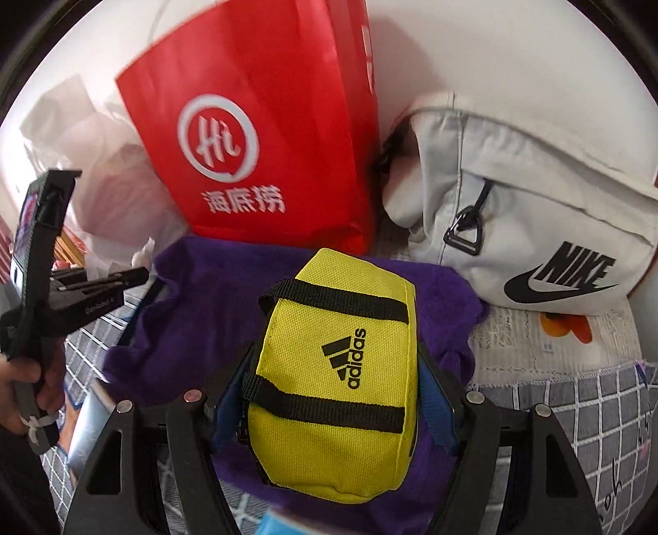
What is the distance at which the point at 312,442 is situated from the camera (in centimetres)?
7.5

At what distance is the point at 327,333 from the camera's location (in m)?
0.099

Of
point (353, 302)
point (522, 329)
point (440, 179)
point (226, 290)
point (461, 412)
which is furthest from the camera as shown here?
point (226, 290)

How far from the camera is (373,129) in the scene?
0.205 m

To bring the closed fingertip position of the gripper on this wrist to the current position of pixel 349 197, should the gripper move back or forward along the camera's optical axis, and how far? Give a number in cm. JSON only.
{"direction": "forward", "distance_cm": 7.0}

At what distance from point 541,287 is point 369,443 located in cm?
19.9

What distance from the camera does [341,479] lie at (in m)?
0.072

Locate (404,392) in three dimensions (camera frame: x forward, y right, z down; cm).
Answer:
(8.7, 2.6, 4.3)

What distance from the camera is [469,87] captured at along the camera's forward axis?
18.1 centimetres

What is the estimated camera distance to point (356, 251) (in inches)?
9.65

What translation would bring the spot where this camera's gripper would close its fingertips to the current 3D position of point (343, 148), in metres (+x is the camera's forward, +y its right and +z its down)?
(0.037, 0.005, -0.132)

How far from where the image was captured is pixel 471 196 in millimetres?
168

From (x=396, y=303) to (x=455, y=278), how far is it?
113 millimetres

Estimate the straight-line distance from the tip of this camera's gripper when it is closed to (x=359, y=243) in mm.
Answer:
133

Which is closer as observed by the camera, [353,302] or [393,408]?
[393,408]

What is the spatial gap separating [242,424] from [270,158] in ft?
0.596

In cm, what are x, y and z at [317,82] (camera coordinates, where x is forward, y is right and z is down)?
(12.7, -1.1, -12.7)

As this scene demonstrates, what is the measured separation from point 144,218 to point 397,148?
12.40 inches

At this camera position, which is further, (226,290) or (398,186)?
(226,290)

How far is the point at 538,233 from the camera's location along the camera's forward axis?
0.145m

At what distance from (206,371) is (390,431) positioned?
195mm

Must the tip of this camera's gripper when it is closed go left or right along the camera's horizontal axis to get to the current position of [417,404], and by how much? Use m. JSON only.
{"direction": "right", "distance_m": 0.032}

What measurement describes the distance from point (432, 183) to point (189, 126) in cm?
21.2

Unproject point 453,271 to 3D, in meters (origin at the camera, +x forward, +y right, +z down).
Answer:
(0.201, 0.102, -0.007)

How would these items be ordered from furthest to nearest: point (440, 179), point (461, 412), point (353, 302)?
point (440, 179), point (353, 302), point (461, 412)

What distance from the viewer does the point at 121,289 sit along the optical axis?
0.147 metres
